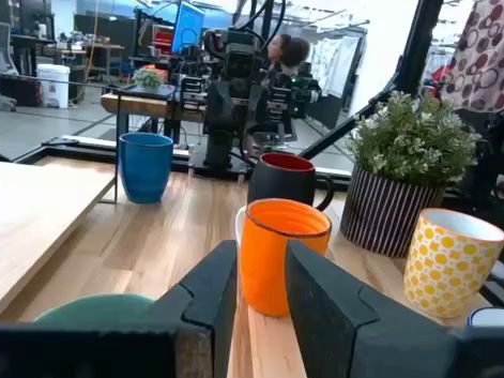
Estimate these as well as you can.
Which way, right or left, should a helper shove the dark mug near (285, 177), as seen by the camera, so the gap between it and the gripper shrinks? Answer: left
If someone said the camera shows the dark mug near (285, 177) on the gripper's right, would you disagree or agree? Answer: agree
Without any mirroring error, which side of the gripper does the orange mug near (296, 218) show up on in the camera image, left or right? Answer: right
